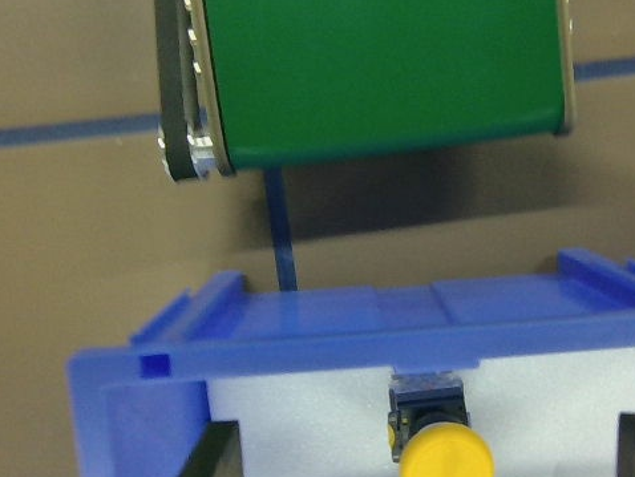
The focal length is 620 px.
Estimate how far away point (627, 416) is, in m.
0.141
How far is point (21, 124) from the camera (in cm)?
32.9
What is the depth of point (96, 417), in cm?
20.9
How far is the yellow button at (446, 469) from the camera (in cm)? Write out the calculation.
Physical size ≈ 3.8 cm
Edges: (400, 469), (493, 469)
Size in pixels = 493 - 400 = 93 px
Distance from the camera = focal length × physical size / size in pixels = 620 × 3.8 / 93 = 25.3 cm
